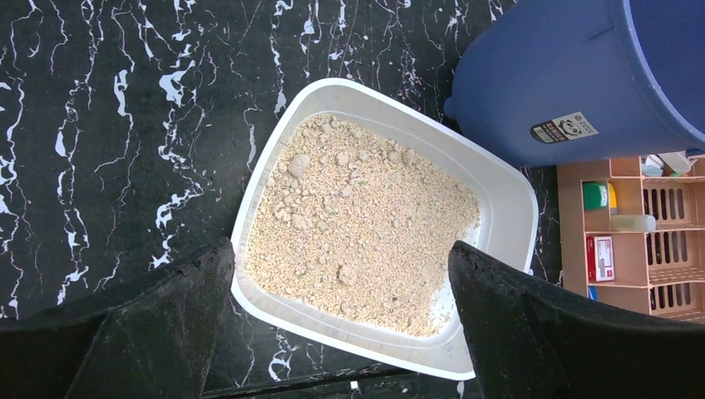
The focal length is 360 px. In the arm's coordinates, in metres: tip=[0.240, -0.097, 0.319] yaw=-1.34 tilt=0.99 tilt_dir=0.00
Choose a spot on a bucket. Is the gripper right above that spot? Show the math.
Bucket: pixel (579, 81)
Going straight down, the gripper lands at: (263, 234)
Error right in the image ≈ 0.248 m
Error up in the image ≈ 0.137 m
Image right, in the arm's axes = (cos(yaw), sin(yaw)) = (cos(-1.34), sin(-1.34)) = (0.229, -0.973)
Image up, in the arm's axes = (-sin(yaw), cos(yaw)) = (0.973, 0.229)
Move = error right * image right + error up * image up = 0.248 * (0.229, -0.973) + 0.137 * (0.973, 0.229) = (0.190, -0.210) m
Goal = tip + move = (0.240, -0.097) + (0.190, -0.210) = (0.430, -0.307) m
Length of the move = sqrt(0.190^2 + (-0.210)^2) = 0.283 m
Lined up (within 0.02 m)? 0.283 >= 0.02, so no
